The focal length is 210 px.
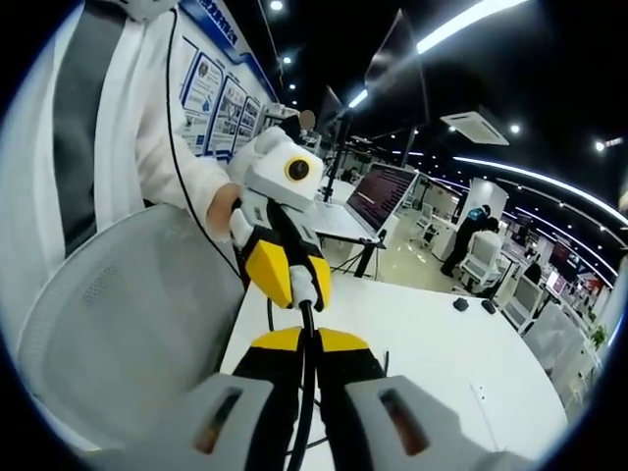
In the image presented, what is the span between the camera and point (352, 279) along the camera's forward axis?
66.6 centimetres

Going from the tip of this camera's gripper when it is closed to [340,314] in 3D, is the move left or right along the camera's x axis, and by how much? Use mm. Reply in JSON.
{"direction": "right", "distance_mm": 65}

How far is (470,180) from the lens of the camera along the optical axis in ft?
15.370

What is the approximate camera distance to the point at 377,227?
2.023 ft

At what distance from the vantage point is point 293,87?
12.259 feet

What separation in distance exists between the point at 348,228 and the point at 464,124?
3.184 metres

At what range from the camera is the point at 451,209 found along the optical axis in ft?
15.916

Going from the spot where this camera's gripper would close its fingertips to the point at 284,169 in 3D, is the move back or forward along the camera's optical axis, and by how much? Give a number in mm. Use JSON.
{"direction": "forward", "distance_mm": 78}

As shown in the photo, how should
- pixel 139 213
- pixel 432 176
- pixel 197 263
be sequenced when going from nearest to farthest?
pixel 139 213, pixel 197 263, pixel 432 176

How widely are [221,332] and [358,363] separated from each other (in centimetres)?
35.8

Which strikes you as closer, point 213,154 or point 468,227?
point 213,154

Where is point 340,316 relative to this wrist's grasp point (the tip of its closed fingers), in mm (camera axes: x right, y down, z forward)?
(64, 135, 359)

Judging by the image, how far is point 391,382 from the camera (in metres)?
0.056

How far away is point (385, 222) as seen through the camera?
0.592 metres

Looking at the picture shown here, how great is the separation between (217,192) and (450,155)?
6.031 meters

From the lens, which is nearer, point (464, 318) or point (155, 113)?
point (155, 113)

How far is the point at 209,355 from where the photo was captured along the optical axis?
284 mm

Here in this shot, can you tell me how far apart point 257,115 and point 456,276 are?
4.806m

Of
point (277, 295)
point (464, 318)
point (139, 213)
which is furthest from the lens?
point (464, 318)

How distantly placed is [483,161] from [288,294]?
18.389 feet

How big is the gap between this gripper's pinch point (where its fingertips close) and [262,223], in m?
0.098

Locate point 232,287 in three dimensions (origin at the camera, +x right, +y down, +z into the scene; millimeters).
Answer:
(-176, 110, 414)

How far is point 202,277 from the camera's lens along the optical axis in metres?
0.316

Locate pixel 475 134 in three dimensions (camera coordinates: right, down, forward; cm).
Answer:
(265.3, -167.5, 229.8)

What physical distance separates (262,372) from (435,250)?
4602 mm

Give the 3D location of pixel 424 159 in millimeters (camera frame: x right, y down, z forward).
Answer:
(3070, -2151, 4864)
